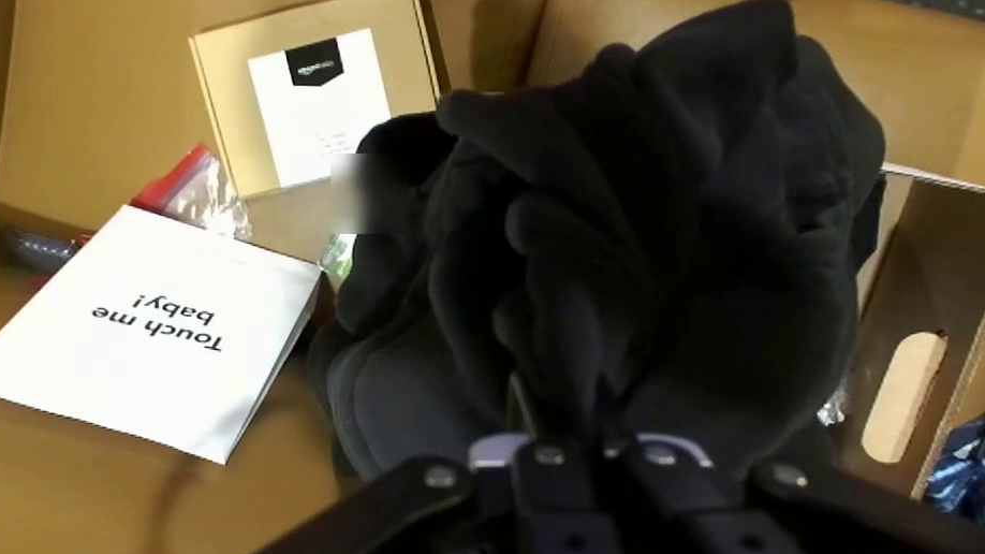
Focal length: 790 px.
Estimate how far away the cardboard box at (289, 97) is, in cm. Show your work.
Real size: about 23.3 cm
Endpoints: (210, 118), (431, 60)
Size in the image = sqrt((431 - 210)^2 + (118 - 60)^2) = 228 px
Depth = focal length * real size / size in the image = 790 * 23.3 / 228 = 80.7 cm
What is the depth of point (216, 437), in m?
0.659
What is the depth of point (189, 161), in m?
0.857
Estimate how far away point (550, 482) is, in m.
0.122
